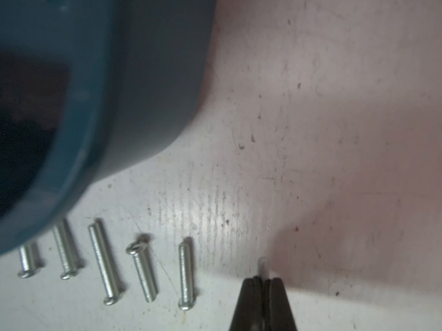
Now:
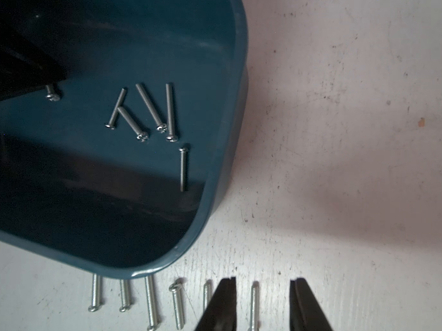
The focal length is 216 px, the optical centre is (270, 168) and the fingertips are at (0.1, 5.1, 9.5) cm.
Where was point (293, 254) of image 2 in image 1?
[321, 201]
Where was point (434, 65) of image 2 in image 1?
out of view
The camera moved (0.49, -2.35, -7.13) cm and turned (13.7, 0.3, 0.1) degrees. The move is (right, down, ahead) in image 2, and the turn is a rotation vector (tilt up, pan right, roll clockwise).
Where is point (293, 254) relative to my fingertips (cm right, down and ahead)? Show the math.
Match in image 1: (321, 201)
Lens distortion: small
With the camera's turn undone = (321, 201) rotated by (-13.7, -0.3, -0.1) degrees = (323, 257)
Parallax in x = 323 − 293 = 30 px
Pixels from centre = 323 − 270 = 53 px
Depth = (focal length × move right − pixels from centre × move ahead) / parallax = (216 × 0.49 − 53 × (-7.13)) / 30 = (105.84 − (-377.89)) / 30 = 483.73 / 30 = 16.1 cm
Right of the camera ≈ 1.8 cm
Down from the camera ≈ 6.0 cm
Offset = (right, down, depth) − fingertips = (1.8, 6.0, 16.1) − (0.1, 5.1, 9.5) = (1.7, 0.9, 6.6) cm
Between the fingers? no
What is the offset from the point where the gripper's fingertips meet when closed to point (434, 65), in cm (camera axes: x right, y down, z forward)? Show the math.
Match in image 1: out of view, so can't triangulate
Depth by eye ≈ 15.7 cm
Right of the camera ≈ 12.0 cm
Down from the camera ≈ -7.0 cm
Offset = (right, down, depth) − fingertips = (12.0, -7.0, 15.7) − (0.1, 5.1, 9.5) = (11.9, -12.1, 6.2) cm
Between the fingers? no
